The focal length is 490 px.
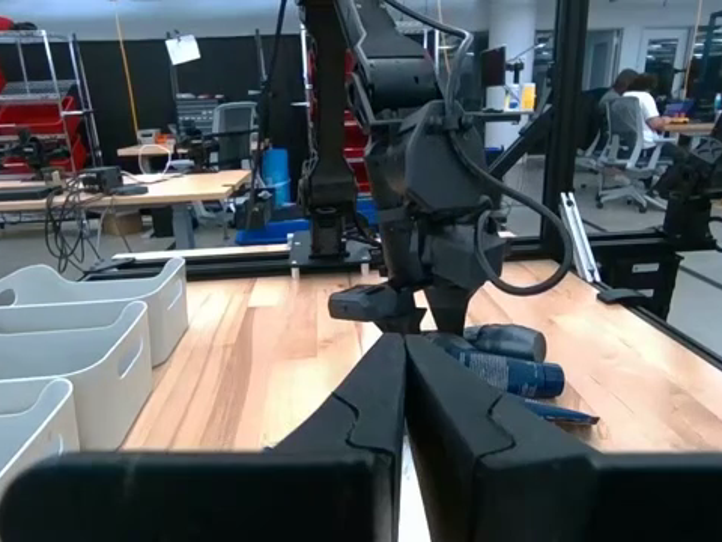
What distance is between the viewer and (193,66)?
13.443 feet

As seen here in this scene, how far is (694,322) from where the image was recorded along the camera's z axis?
2360mm

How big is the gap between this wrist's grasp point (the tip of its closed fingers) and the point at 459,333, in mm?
352

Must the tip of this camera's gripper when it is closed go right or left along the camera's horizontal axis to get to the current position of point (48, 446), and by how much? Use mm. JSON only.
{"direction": "left", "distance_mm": 192}

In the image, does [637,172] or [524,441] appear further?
[637,172]

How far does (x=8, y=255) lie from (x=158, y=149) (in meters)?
1.424

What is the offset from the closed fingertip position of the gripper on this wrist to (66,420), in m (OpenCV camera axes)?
(-0.194, 0.073, 0.192)

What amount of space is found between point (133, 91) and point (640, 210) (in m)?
4.187

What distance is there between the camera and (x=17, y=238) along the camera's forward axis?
3.936 metres

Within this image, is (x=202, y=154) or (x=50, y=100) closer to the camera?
(x=202, y=154)

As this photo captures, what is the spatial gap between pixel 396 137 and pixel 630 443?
29.2cm

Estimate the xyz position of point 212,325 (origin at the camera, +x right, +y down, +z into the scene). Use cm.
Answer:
(-18.1, 6.7, 59.3)

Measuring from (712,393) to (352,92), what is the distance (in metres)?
0.409

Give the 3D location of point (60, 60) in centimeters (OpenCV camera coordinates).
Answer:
(-244.0, -170.6, 393.6)

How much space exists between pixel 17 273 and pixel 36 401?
304 millimetres

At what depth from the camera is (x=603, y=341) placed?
52.3 centimetres

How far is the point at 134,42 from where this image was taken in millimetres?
3985

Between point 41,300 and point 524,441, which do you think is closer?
point 524,441

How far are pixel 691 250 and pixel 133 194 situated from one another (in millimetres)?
1810

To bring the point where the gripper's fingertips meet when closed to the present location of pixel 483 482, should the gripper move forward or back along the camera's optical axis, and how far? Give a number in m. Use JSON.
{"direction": "back", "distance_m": 0.052}

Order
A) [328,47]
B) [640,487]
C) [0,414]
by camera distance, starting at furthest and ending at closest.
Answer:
1. [328,47]
2. [0,414]
3. [640,487]

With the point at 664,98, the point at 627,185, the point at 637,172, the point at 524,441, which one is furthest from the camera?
the point at 664,98

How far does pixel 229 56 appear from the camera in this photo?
411.4cm

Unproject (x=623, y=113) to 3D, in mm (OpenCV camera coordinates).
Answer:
(1958, -1172, 3619)

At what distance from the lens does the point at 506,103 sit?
136.82 inches

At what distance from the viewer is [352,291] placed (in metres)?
0.463

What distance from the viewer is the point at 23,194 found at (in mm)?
1934
